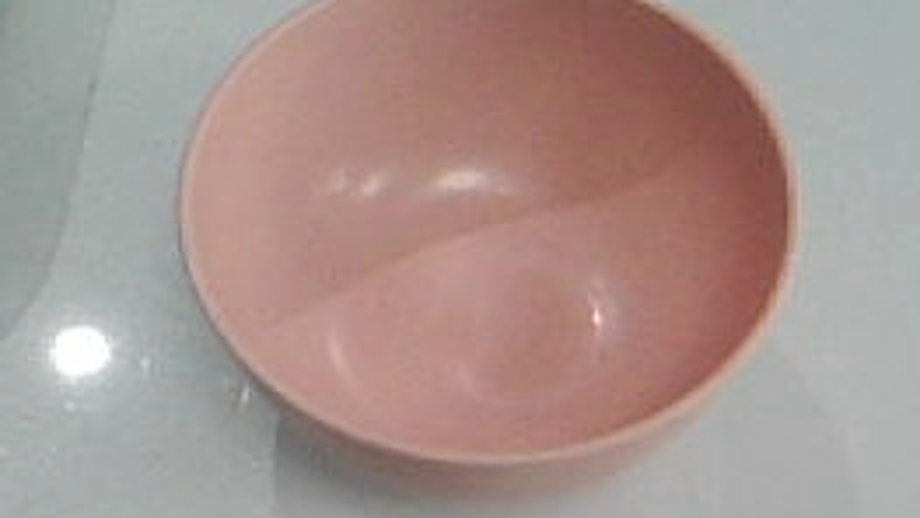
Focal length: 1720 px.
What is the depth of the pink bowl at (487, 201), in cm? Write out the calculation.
Actual size ≈ 13.4 cm
Edge pixels: (183, 218), (792, 218)
Apparent size = 792 - 183 = 609 px
Depth = focal length × actual size / apparent size = 1720 × 13.4 / 609 = 37.8 cm
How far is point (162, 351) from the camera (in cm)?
42.6
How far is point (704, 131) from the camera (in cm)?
39.7
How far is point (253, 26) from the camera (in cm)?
47.4
